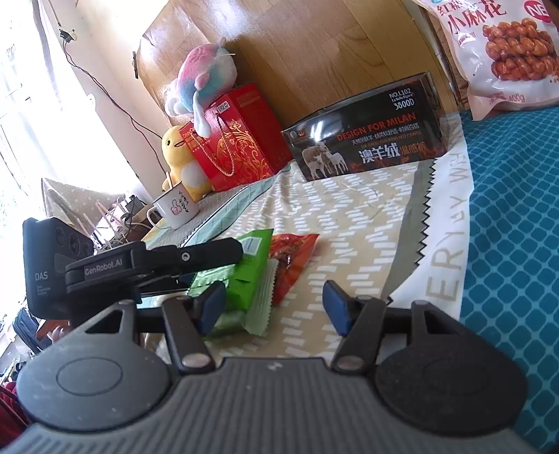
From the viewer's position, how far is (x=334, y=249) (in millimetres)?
200

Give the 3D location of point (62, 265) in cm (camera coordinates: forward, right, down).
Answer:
(15.5, -16.6, 3.2)

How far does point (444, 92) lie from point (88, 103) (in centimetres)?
104.1

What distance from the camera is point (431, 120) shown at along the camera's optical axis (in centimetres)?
21.0

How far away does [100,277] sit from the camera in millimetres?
129

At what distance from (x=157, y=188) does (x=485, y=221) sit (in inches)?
37.30

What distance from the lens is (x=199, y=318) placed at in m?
0.09

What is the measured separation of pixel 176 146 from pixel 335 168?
449 millimetres

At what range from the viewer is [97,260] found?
0.434 feet

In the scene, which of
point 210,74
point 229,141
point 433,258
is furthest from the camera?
point 229,141

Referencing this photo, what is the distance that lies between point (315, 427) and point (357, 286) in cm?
12.8

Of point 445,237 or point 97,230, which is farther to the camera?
point 97,230

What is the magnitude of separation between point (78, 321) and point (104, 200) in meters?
0.85

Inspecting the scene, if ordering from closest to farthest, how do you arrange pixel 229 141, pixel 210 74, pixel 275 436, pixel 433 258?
pixel 275 436 < pixel 433 258 < pixel 210 74 < pixel 229 141

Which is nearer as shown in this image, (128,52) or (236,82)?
(236,82)

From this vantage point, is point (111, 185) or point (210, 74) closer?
point (210, 74)

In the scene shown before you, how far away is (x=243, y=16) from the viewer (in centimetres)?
40.6

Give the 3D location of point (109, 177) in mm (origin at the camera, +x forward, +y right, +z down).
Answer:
(849, -624, -181)

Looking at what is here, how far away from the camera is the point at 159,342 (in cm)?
22.0

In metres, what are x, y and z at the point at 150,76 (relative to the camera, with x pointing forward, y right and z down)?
(0.659, -0.383, -0.464)

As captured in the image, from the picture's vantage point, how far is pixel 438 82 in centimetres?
32.3

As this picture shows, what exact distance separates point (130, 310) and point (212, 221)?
1.191 ft

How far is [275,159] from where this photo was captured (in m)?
0.52
